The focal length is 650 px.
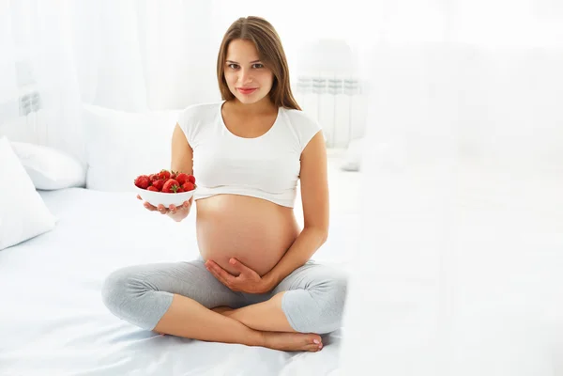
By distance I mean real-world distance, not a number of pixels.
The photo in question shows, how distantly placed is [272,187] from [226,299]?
0.27 m

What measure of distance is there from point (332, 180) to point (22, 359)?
1.38 m

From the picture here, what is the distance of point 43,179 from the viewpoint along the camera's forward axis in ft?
7.24

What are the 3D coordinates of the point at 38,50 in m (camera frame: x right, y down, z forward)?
(-0.89, -0.50, 2.38)

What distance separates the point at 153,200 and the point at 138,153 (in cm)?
107

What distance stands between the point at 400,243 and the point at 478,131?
0.15 m

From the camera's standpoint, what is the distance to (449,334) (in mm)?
711

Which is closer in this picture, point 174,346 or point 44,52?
point 174,346

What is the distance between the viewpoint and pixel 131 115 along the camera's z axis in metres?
2.42

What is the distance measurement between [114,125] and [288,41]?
76 centimetres

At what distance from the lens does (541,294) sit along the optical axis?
700 mm

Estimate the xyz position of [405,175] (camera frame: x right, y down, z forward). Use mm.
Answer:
(137, -14, 715)

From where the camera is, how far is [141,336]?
1323 mm

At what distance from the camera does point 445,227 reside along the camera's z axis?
0.70m

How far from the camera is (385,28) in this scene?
27.5 inches

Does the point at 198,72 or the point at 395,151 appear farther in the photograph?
the point at 198,72

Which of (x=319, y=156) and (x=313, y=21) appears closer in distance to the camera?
(x=319, y=156)

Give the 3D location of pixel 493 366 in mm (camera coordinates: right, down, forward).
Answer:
(240, 202, 737)

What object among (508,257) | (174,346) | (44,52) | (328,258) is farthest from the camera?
(44,52)

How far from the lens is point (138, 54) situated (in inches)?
101

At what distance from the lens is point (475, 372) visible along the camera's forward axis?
74cm

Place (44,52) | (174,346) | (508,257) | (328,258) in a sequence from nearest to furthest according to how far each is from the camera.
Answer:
(508,257)
(174,346)
(328,258)
(44,52)

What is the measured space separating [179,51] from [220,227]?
4.67 feet
